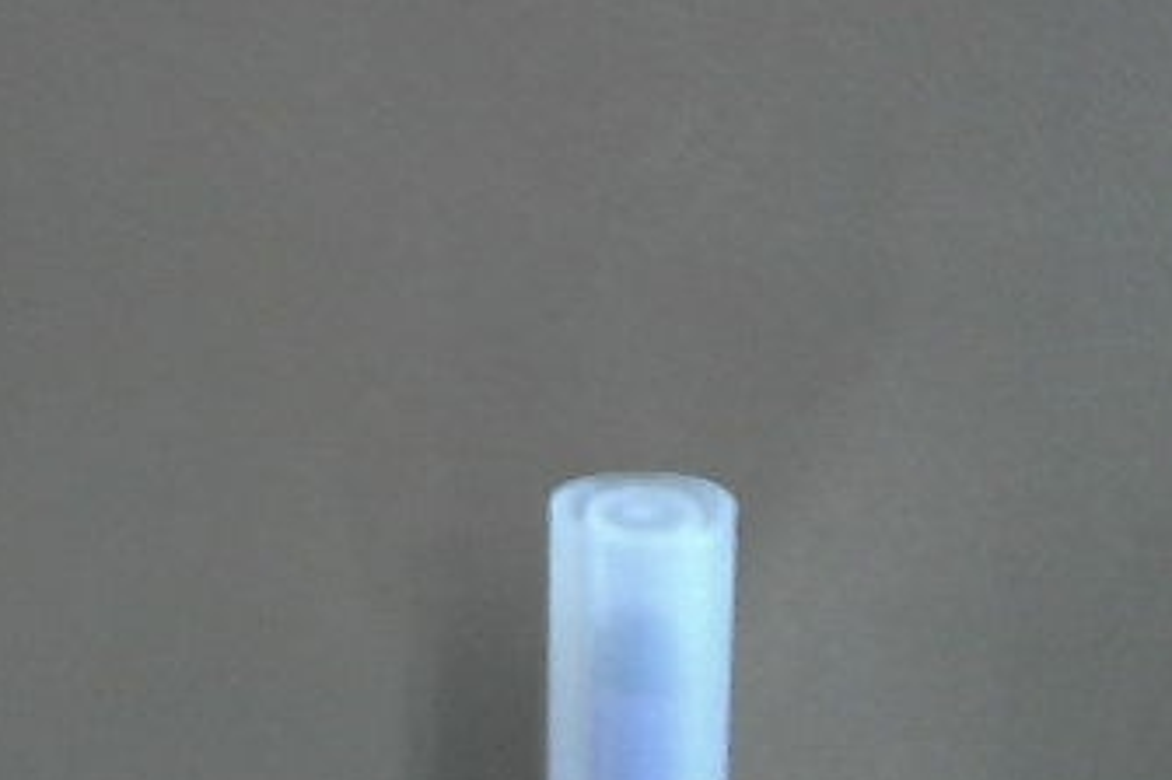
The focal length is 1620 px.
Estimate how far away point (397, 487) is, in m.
0.185
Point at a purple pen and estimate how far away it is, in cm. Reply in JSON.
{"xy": [641, 543], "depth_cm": 13.5}
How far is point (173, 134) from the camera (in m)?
0.180
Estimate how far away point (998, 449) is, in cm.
18.3
